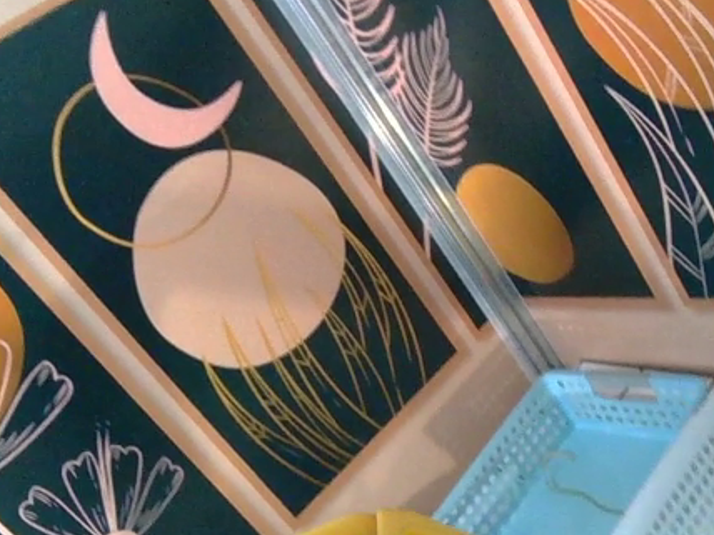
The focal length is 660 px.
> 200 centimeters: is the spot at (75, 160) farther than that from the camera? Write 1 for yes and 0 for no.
0
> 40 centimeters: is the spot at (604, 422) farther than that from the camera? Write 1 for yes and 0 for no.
1
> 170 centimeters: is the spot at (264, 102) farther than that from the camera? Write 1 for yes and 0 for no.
0
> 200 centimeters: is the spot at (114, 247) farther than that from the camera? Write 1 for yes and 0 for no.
0
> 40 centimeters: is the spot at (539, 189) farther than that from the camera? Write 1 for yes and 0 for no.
1
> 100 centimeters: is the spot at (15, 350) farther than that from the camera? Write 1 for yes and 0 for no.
0
